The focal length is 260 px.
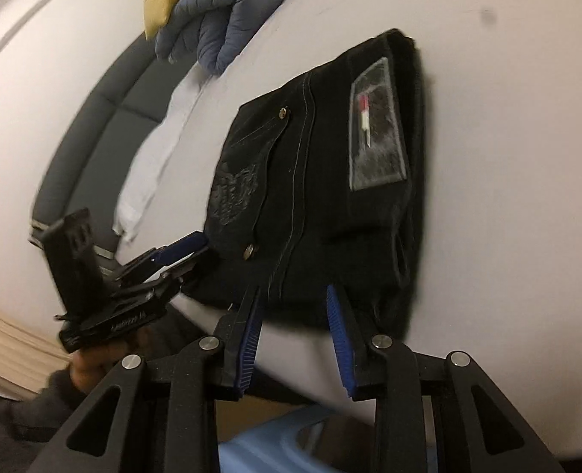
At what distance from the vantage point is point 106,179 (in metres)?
1.494

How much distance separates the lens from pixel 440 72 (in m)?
0.163

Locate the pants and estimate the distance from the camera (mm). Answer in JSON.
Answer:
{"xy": [323, 172], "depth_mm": 190}

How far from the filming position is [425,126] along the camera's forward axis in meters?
0.164

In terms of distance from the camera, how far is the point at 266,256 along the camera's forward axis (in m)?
0.212

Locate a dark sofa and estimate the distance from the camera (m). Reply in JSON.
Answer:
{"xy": [101, 120], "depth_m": 1.435}

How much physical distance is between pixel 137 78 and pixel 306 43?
1.909 meters

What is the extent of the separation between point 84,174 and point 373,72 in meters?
1.982

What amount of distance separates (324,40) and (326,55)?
7.3 centimetres

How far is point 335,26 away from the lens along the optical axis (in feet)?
1.118

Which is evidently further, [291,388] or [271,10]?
[271,10]

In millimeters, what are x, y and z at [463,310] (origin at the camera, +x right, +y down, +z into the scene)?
(91, 39, 113)

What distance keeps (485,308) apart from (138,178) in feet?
4.844

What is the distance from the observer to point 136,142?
161.3 centimetres

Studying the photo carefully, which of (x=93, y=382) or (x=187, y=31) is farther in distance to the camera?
(x=187, y=31)

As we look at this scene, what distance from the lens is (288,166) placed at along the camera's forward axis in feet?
0.723

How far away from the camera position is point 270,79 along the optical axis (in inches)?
17.81

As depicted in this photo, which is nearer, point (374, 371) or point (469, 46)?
point (374, 371)

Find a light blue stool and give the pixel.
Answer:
[285, 458]

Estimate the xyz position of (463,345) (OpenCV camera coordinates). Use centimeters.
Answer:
(8.8, 5.7, 10.5)
